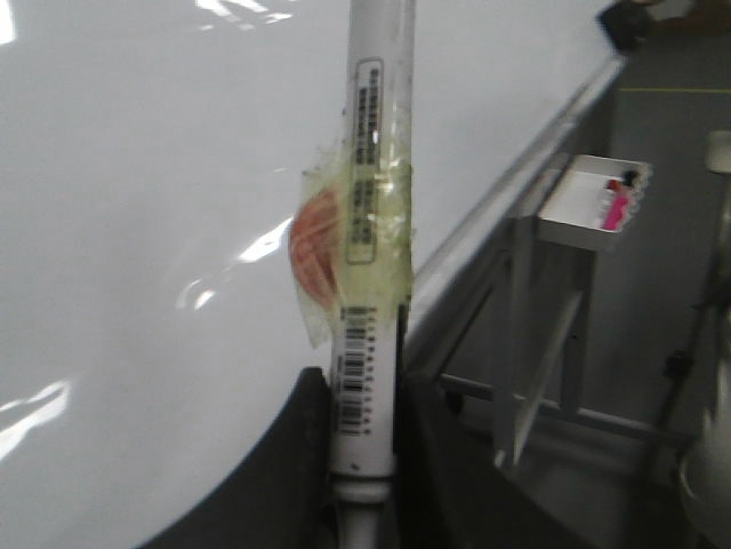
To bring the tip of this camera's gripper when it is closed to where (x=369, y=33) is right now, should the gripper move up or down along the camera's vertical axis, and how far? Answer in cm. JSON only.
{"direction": "up", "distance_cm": 7.6}

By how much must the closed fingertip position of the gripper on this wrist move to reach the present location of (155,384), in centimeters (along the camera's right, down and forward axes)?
(-6.7, 0.9, 6.4)

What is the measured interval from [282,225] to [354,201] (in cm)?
13.8

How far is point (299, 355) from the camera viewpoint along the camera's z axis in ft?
0.726

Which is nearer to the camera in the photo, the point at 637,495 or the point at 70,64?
the point at 70,64

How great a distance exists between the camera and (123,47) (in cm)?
21.9

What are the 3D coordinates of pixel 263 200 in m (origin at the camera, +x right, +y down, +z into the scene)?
(-0.044, -0.022, 0.239)

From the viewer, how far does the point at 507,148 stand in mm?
409

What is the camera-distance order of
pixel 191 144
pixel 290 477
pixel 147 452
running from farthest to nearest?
pixel 191 144
pixel 147 452
pixel 290 477

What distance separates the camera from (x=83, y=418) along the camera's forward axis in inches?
6.44

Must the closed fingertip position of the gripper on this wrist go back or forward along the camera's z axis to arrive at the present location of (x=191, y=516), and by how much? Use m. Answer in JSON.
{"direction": "back", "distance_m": 0.050}

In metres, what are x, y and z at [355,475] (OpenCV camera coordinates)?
(-0.002, 0.038, 0.097)

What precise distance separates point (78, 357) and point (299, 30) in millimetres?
198

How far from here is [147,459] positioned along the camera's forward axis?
17.0 cm

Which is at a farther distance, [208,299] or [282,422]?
[208,299]

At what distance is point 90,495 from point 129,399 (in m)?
0.028

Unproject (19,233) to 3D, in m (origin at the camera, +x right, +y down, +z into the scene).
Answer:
(-0.104, -0.005, 0.171)

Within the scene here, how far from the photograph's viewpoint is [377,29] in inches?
4.36

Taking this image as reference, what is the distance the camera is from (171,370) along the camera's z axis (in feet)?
0.609

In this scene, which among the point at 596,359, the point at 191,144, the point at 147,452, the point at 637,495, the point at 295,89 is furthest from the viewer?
the point at 596,359

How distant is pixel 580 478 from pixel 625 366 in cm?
37.8

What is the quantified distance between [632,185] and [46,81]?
0.630m

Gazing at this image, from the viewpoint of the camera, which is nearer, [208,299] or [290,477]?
[290,477]

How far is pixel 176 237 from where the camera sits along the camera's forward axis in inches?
8.10

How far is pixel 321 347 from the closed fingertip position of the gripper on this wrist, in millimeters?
111

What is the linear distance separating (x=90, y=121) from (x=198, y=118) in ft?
0.142

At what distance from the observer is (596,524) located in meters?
1.154
